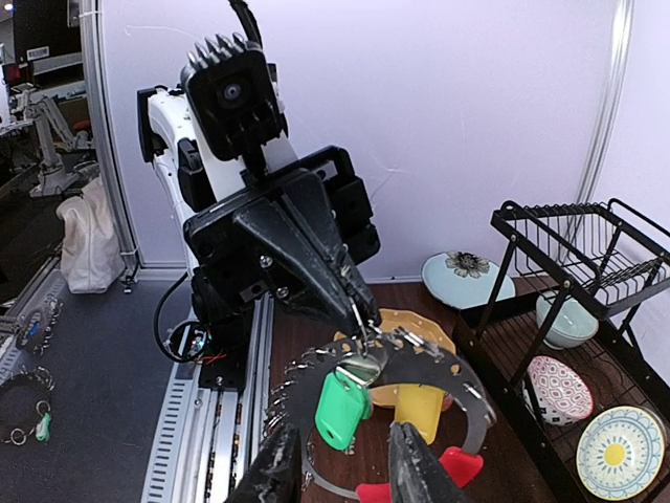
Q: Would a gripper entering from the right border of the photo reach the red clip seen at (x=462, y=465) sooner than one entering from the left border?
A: yes
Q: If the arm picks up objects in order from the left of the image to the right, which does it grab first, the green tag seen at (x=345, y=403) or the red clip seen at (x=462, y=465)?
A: the green tag
